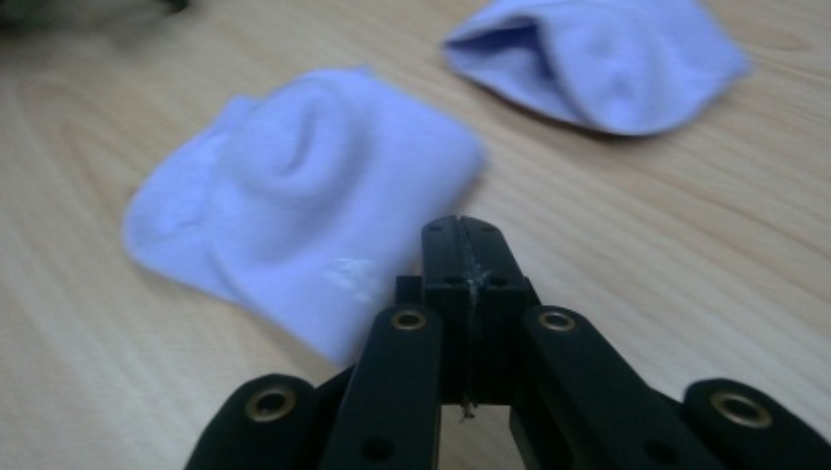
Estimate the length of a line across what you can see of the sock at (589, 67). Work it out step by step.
True size ≈ 11.2 cm
Endpoints: (453, 67), (747, 67)
Apparent size = 747 − 453 = 294 px
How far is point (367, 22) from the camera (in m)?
0.19
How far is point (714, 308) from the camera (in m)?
0.12
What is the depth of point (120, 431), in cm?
11.6
